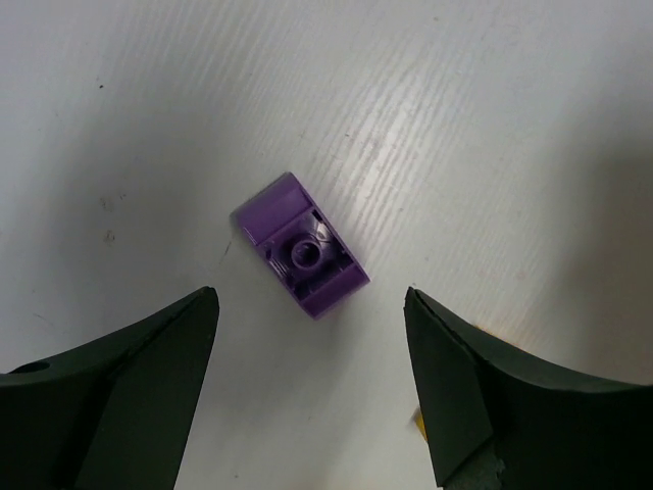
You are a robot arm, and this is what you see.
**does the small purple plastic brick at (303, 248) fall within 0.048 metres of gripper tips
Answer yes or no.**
Yes.

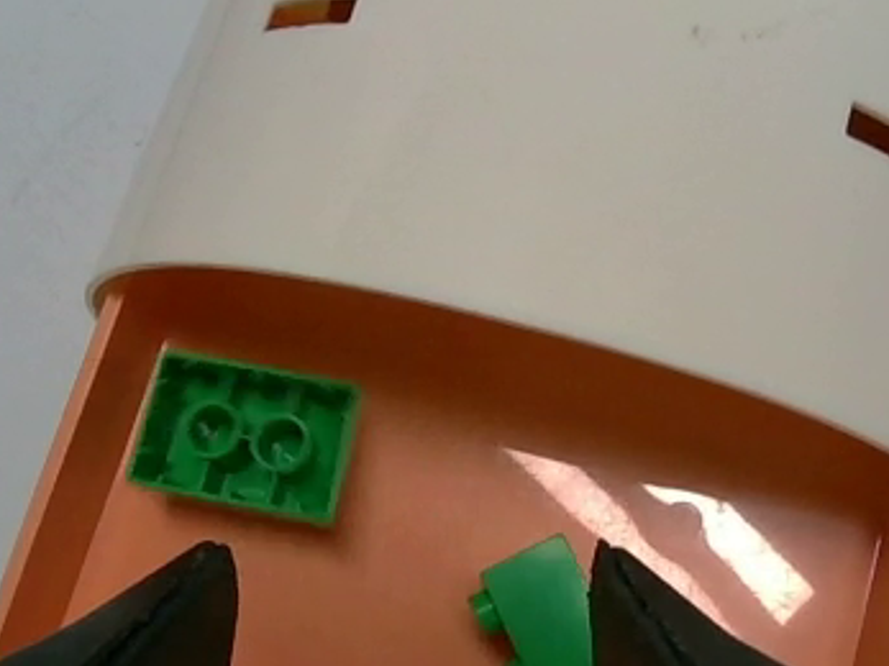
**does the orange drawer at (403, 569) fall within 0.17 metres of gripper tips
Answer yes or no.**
Yes.

